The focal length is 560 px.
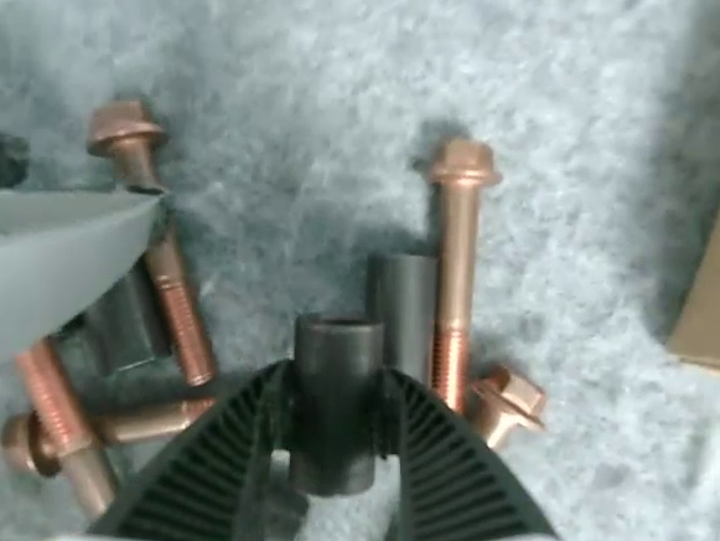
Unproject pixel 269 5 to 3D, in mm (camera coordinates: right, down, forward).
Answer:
(-25, -74, 158)

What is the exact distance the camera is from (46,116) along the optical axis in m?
0.159

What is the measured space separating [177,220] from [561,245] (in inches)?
4.12

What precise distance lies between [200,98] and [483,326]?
10.0cm

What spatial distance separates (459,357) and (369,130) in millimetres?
66

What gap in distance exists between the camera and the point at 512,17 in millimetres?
154

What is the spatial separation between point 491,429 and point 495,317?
0.096 ft

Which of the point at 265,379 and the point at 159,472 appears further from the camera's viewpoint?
the point at 265,379

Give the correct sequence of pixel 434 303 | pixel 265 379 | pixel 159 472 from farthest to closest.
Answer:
pixel 434 303 > pixel 265 379 > pixel 159 472

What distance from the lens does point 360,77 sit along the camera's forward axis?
0.156 metres

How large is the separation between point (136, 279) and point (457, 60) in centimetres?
10.4

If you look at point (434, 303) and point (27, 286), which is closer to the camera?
point (27, 286)

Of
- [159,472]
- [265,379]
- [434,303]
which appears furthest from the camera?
[434,303]

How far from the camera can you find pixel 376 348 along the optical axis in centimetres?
11.5

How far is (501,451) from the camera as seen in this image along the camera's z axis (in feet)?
0.482

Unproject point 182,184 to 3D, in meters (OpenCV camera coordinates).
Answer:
(-0.049, -0.024, 0.156)

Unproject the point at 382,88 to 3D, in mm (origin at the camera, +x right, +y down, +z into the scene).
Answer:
(6, -50, 155)

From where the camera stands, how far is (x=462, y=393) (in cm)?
14.6

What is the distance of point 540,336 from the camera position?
14.8 cm

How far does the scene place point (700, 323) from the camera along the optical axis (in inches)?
5.27

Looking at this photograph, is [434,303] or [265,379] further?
[434,303]

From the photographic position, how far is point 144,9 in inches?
6.30

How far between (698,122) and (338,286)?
0.106 m
